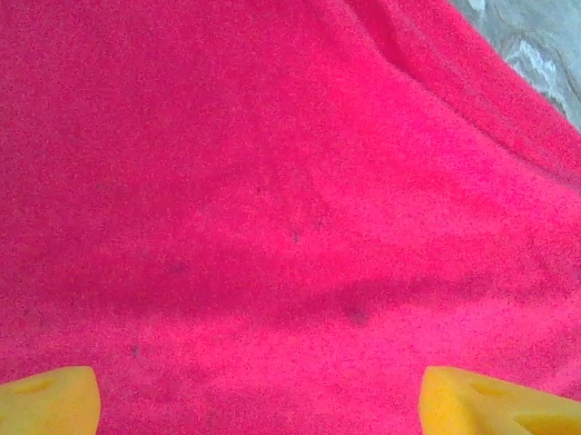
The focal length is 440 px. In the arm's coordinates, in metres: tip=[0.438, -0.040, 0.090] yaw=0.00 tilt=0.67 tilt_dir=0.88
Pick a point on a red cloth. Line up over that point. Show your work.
Red cloth: pixel (255, 188)
Spot straight below the gripper: (170, 334)
Gap right in the picture ≈ 0.033 m
Gap up in the picture ≈ 0.054 m
Picture right, in the arm's axes = (cos(yaw), sin(yaw)) = (cos(0.00), sin(0.00)) = (1.000, 0.000)
Picture up, in the arm's axes = (-sin(yaw), cos(yaw)) = (0.000, 1.000)
Move = gap right × picture right + gap up × picture up = 0.033 × (1.000, 0.000) + 0.054 × (0.000, 1.000) = (0.033, 0.054) m
Goal = tip + move = (0.438, -0.040) + (0.033, 0.054) = (0.471, 0.014) m
Length of the move = √(0.033² + 0.054²) = 0.063 m
Lined up before moving (within 0.02 m)? 0.063 ≥ 0.02, so no
